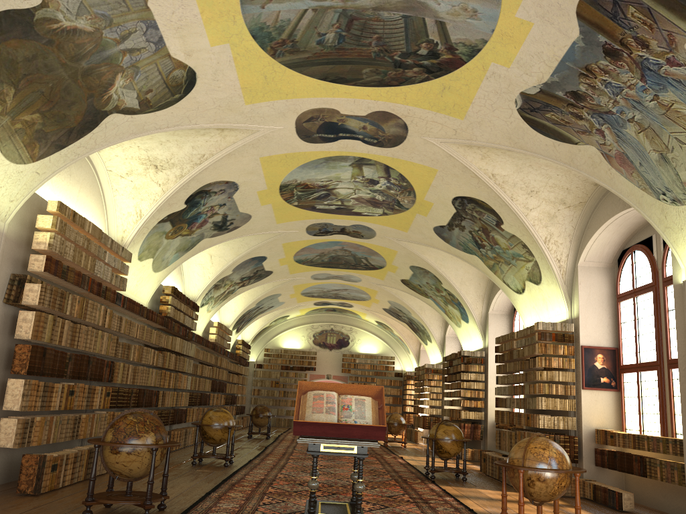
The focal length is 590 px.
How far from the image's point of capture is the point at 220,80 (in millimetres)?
10440

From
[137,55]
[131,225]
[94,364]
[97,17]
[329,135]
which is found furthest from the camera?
[131,225]

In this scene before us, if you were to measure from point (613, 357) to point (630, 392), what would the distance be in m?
0.93

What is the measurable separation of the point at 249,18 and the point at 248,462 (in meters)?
11.2

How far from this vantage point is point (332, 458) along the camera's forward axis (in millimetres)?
18189

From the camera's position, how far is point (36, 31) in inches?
300

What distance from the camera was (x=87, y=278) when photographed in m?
11.5

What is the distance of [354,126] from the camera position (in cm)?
1276

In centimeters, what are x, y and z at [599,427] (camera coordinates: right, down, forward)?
(579, 358, 1339)

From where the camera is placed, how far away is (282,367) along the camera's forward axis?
37977mm

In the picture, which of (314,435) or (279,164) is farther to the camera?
(279,164)

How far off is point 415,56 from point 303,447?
15.7 meters

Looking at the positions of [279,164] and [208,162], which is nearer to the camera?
[208,162]

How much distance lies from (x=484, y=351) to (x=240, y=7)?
16381 millimetres

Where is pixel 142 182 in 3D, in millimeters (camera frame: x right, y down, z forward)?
(-4587, -1979, 13579)

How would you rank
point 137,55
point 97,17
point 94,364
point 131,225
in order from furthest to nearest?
point 131,225 > point 94,364 > point 137,55 > point 97,17

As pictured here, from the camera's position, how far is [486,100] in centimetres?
1065

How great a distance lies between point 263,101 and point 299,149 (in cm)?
249

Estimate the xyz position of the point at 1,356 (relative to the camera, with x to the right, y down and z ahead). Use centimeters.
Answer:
(-566, 145, 983)

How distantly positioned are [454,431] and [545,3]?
405 inches

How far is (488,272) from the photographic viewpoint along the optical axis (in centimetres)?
1812

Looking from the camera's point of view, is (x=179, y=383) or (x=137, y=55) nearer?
(x=137, y=55)

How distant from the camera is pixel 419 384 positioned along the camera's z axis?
30719 millimetres
